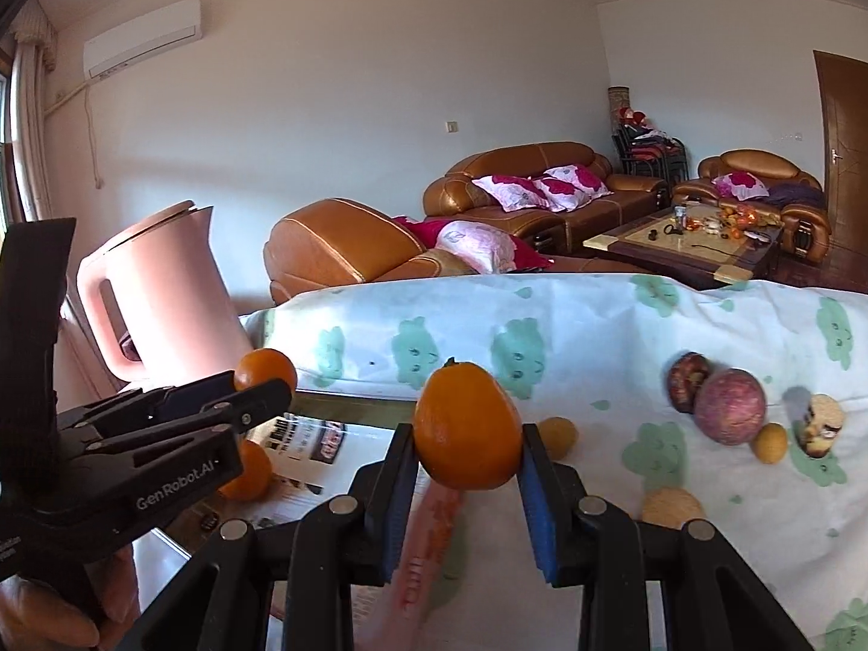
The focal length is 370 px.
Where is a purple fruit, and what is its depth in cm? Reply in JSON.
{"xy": [732, 404], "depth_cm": 17.3}
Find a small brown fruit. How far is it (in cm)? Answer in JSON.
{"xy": [557, 434], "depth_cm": 21.5}
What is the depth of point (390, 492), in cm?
7.9
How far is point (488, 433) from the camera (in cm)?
10.2
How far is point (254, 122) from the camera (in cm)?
169.6
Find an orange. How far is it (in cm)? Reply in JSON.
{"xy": [467, 428], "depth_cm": 10.3}
